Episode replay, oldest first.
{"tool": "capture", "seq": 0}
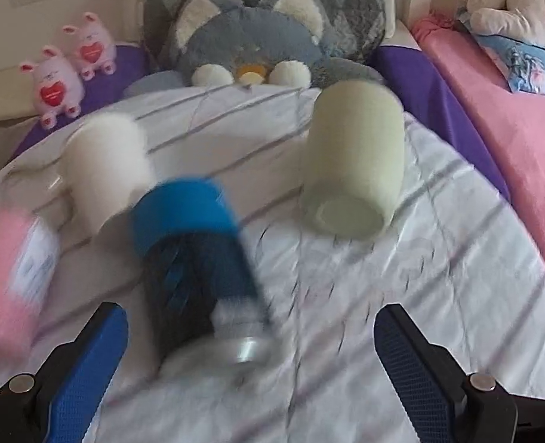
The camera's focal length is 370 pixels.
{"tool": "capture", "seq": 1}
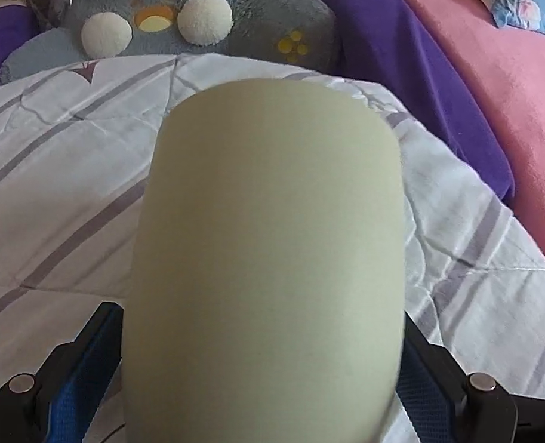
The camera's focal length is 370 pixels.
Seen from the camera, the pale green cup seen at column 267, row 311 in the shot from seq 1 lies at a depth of 6.8 cm.
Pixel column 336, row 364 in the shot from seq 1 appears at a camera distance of 6.8 cm.
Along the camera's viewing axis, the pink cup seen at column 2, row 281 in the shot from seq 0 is 17.3 cm out.
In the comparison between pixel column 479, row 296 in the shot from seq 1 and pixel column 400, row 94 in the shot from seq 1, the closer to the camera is pixel column 479, row 296 in the shot from seq 1.
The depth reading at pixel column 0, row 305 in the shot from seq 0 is 16.5 cm.
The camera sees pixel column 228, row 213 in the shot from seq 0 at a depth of 21.6 cm.
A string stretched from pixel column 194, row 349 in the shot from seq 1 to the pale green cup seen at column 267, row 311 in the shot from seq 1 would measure 1.6 cm.
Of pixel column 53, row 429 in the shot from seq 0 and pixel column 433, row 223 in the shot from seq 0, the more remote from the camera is pixel column 433, row 223 in the shot from seq 0.
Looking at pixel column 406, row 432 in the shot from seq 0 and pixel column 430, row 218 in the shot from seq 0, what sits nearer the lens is pixel column 406, row 432 in the shot from seq 0.
